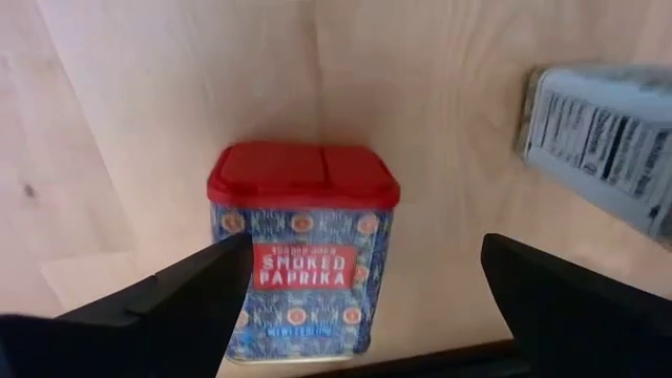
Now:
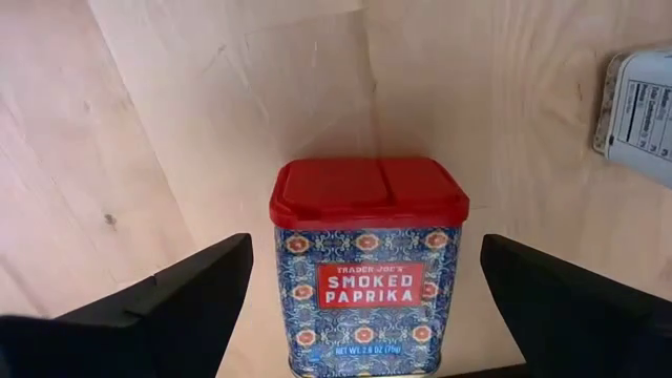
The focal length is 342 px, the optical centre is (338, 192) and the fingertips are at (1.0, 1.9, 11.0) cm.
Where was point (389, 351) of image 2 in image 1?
[320, 332]
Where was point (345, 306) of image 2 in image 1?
[280, 287]
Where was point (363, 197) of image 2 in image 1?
[301, 179]
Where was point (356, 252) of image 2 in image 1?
[291, 233]
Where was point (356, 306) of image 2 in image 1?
[290, 287]
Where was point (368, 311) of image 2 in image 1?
[301, 293]
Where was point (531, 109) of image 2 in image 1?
[465, 112]
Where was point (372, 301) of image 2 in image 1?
[305, 283]
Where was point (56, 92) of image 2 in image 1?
out of view
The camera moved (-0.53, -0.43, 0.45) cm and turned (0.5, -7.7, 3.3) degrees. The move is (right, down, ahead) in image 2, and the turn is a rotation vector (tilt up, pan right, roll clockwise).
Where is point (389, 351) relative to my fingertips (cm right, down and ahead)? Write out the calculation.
Same point in image 1: (320, 332)
Lens distortion: small
Corrected for the turn = (320, 332) rotated by (-0.5, 7.7, -3.3) degrees = (374, 335)
Shift in y = 335 − 351 = -16 px
Pixels from centre = 335 − 192 = 143 px
Depth = (focal length × move down − pixels from centre × move ahead) ÷ shift = (342 × (-0.43) − 143 × 0.45) ÷ (-16) = (-147.06 − 64.35) ÷ (-16) = -211.41 ÷ (-16) = 13.2 cm
Right of the camera = (x − centre x) × depth ÷ focal length = (389 − 338) × 13.2 ÷ 342 = 2.0 cm
Down from the camera = (y − centre y) × depth ÷ focal length = (351 − 192) × 13.2 ÷ 342 = 6.1 cm
From the fingertips = (right, down, depth) − fingertips = (2.0, 6.1, 13.2) − (1.0, 1.9, 11.0) = (1.0, 4.2, 2.2) cm
Between the fingers? no
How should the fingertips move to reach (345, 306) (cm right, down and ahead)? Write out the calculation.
Same point in image 1: (280, 287)
Lens distortion: small
Corrected for the turn = (280, 287) rotated by (-0.5, 7.7, -3.3) degrees = (332, 291)
Shift in y = 291 − 306 = -15 px
Pixels from centre = 291 − 192 = 99 px
Depth = (focal length × move down − pixels from centre × move ahead) ÷ shift = (342 × (-0.43) − 99 × 0.45) ÷ (-15) = (-147.06 − 44.55) ÷ (-15) = -191.61 ÷ (-15) = 12.8 cm
Right of the camera = (x − centre x) × depth ÷ focal length = (345 − 338) × 12.8 ÷ 342 = 0.3 cm
Down from the camera = (y − centre y) × depth ÷ focal length = (306 − 192) × 12.8 ÷ 342 = 4.3 cm
From the fingertips = (right, down, depth) − fingertips = (0.3, 4.3, 12.8) − (1.0, 1.9, 11.0) = (-0.7, 2.4, 1.8) cm
Between the fingers? no
